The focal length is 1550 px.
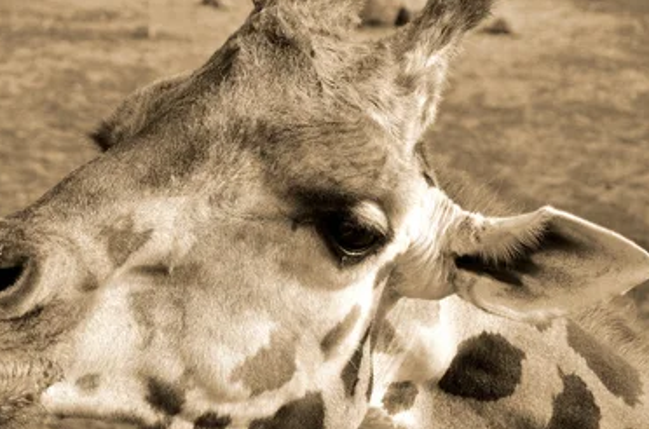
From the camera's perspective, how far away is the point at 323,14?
15.4ft

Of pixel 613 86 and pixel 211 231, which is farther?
pixel 613 86

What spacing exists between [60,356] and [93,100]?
11589mm

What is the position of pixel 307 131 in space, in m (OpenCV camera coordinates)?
(-0.05, -0.23, 4.31)

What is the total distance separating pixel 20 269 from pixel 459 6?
61.8 inches

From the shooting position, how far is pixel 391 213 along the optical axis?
4.34m

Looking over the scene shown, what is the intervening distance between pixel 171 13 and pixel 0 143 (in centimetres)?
553

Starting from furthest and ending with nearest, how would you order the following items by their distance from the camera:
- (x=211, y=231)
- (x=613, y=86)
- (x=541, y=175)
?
(x=613, y=86)
(x=541, y=175)
(x=211, y=231)

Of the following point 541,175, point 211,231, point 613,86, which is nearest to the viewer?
point 211,231

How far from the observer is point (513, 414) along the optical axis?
4.65 meters

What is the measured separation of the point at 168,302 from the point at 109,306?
7.0 inches

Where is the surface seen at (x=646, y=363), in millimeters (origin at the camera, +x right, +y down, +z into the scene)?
(1046, 485, 5074)

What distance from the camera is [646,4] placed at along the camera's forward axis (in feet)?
66.8

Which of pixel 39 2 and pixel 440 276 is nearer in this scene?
pixel 440 276

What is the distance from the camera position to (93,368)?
13.5 feet

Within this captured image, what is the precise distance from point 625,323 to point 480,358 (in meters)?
0.74

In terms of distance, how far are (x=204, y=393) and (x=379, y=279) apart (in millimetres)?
596

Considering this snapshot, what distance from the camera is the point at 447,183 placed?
480 centimetres

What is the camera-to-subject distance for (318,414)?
14.5ft

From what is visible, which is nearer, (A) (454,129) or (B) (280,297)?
(B) (280,297)

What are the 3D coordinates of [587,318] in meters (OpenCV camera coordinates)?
(0.85, 0.34, 5.08)

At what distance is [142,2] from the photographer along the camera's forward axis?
19501 mm

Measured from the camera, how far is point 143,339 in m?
4.21
